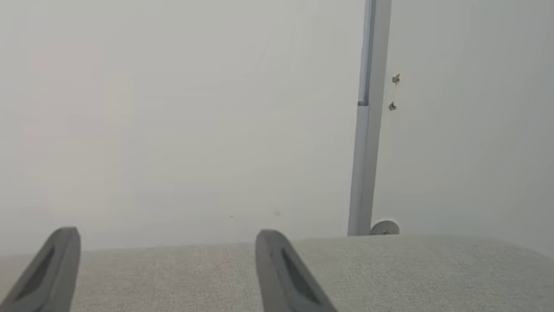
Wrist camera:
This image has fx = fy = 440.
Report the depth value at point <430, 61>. 64.9cm.
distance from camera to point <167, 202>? 58.2cm.
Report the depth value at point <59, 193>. 54.2cm.
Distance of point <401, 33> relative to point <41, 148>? 48.5cm.
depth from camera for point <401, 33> 62.6cm.
